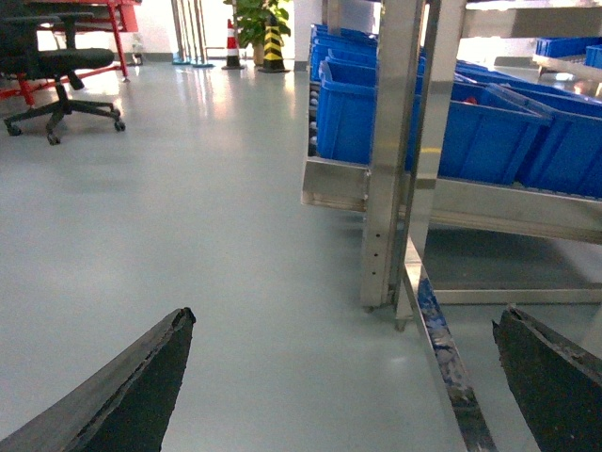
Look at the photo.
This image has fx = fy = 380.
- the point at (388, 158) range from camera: 716 millimeters
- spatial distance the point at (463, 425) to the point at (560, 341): 439 millimeters
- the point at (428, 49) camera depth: 605 millimeters
